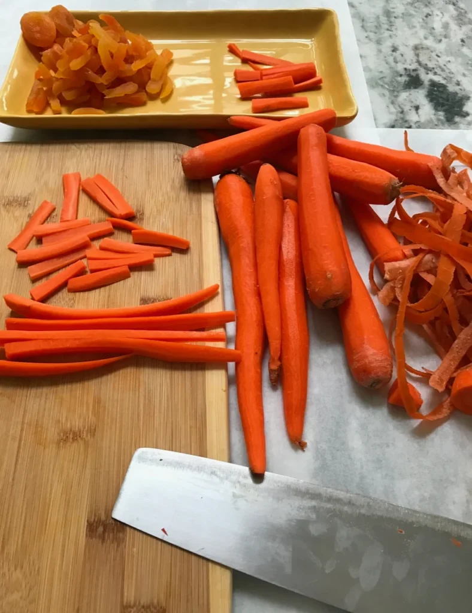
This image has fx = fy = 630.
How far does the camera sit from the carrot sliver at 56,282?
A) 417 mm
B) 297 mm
A)
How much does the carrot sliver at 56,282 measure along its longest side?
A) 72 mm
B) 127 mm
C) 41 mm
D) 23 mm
C)
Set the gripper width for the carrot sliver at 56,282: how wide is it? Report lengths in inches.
0.4 in
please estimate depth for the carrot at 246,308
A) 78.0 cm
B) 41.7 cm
B)
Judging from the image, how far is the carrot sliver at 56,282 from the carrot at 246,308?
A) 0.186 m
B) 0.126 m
B)
